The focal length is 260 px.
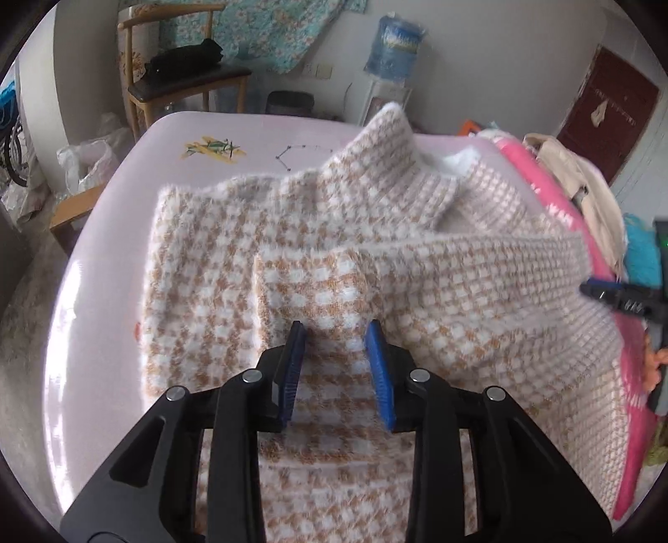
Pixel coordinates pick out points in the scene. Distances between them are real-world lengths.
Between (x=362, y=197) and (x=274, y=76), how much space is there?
55.03 inches

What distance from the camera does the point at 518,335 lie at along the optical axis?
131 mm

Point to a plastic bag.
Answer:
[84, 163]

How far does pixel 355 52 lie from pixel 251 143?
4.578 feet

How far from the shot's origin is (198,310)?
0.395 feet

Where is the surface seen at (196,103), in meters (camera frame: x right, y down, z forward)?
(-0.724, -0.849, 0.995)

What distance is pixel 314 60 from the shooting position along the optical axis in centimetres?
110.0

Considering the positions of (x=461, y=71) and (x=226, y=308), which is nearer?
(x=226, y=308)

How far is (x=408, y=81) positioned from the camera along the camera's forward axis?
1155 millimetres

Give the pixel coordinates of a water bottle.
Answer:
(395, 46)

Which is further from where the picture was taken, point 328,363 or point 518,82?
point 518,82

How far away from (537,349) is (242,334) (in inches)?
7.42

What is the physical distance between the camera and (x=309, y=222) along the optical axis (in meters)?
0.17

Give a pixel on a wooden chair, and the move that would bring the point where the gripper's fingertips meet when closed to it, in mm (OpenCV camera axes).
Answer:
(180, 79), offset (-495, -629, 409)

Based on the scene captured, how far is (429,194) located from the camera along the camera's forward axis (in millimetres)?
223

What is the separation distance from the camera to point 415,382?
7.6cm

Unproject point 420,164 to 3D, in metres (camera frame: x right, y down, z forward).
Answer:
(0.091, -0.109, 0.249)

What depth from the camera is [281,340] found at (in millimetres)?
114

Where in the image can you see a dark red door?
[606,109]

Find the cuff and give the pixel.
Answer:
(317, 288)

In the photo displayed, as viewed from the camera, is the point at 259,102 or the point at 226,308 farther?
the point at 259,102

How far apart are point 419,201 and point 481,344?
0.443ft

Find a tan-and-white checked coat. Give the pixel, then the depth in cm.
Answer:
[217,259], 13.4 cm
